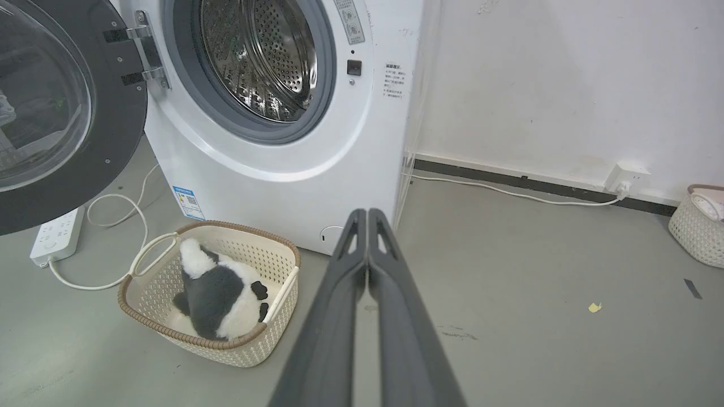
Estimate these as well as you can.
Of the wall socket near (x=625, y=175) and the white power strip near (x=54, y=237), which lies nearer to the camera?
That's the white power strip.
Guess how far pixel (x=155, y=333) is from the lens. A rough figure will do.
Around 22 in.
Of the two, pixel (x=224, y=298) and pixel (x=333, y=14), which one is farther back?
The farther one is pixel (x=224, y=298).
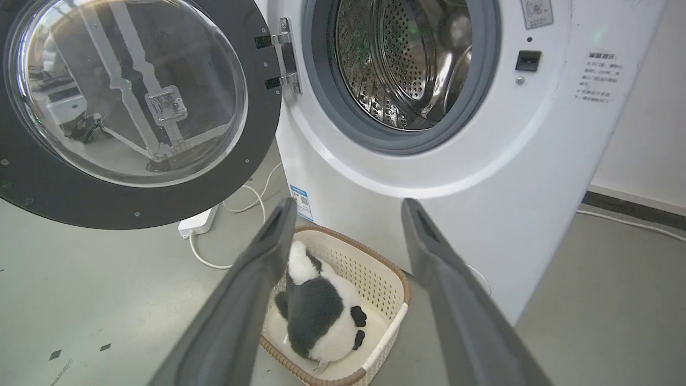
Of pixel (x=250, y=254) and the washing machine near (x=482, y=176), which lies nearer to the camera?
That's pixel (x=250, y=254).
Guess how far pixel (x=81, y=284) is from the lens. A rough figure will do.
Around 28 in.
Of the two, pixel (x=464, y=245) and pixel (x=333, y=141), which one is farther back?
The farther one is pixel (x=333, y=141).
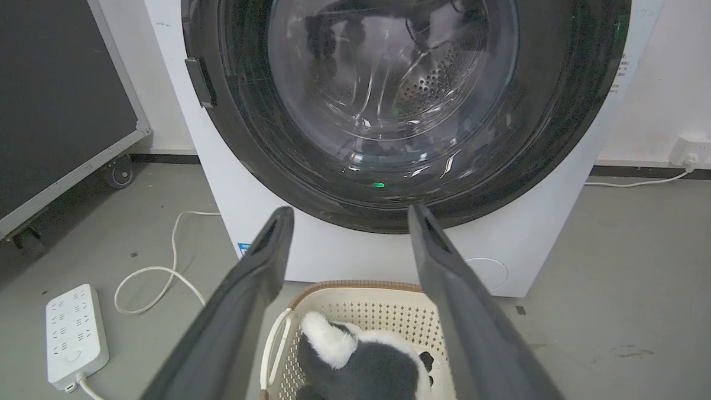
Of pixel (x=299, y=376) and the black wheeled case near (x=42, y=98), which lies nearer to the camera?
That's pixel (x=299, y=376).
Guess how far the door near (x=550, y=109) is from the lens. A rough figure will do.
Around 13 in.
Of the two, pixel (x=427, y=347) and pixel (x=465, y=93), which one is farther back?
The farther one is pixel (x=427, y=347).
